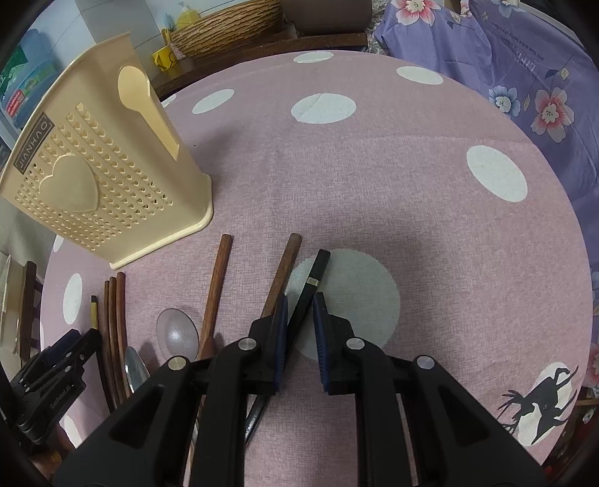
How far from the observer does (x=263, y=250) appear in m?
0.152

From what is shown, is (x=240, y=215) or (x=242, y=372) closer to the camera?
(x=242, y=372)

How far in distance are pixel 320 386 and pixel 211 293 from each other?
0.088m

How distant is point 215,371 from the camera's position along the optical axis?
0.060 meters

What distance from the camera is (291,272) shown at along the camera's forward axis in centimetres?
14.1

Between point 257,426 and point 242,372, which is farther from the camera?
point 257,426

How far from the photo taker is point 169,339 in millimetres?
122

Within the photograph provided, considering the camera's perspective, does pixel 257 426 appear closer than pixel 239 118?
Yes

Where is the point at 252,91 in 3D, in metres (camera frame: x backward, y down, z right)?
(-0.272, -0.213, -0.068)

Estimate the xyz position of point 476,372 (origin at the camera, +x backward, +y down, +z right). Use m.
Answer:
(-0.088, 0.076, 0.104)

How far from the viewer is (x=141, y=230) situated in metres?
0.151

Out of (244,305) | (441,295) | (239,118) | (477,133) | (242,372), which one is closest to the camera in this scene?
(242,372)

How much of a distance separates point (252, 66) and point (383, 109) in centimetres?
29.1

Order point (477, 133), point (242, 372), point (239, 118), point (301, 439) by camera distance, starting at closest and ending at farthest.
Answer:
point (242, 372), point (301, 439), point (477, 133), point (239, 118)

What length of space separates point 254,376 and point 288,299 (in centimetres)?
7.1

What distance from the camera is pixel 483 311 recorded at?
0.104 m

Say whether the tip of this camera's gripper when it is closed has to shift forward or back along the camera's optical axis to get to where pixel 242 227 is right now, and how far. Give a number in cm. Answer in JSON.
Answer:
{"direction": "forward", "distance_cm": 3.4}

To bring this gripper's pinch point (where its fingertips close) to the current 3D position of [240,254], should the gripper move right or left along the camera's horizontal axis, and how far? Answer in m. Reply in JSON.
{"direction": "left", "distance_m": 0.042}

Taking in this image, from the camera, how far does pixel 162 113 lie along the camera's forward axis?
12.2cm

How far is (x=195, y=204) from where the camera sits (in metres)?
0.158

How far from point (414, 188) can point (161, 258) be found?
0.208 metres

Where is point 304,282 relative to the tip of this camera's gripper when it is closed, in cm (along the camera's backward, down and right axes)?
(-0.7, -1.2, 0.2)

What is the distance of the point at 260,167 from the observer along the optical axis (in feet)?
0.620

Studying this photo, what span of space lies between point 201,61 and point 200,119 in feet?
1.526

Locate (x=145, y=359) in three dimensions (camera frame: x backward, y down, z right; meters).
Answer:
(-0.129, 0.090, -0.119)

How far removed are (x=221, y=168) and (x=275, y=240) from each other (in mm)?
100

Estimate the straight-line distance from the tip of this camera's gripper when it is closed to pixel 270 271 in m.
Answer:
0.031
